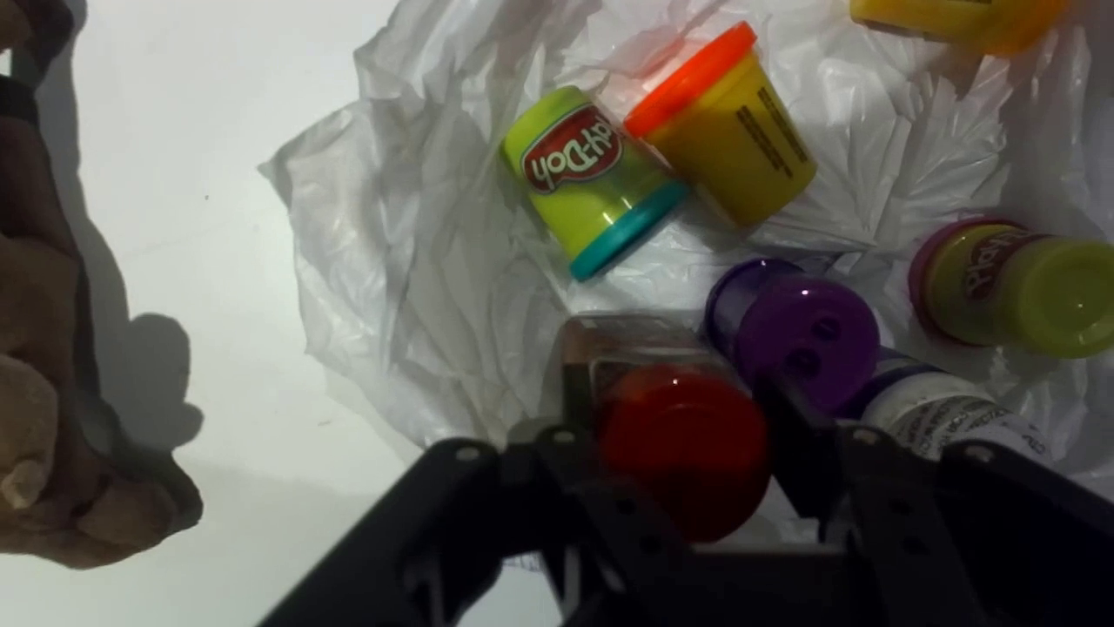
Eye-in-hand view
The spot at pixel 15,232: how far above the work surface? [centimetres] 2.4
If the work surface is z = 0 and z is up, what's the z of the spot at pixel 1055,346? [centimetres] 5.6
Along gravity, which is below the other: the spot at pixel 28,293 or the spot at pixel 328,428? spot at pixel 328,428
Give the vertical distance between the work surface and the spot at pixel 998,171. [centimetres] 0.0
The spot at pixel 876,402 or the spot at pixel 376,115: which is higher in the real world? spot at pixel 376,115
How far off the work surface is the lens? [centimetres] 25.6
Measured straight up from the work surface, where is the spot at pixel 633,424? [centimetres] 11.7
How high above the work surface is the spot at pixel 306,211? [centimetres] 9.7
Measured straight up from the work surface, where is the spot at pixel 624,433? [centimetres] 11.7
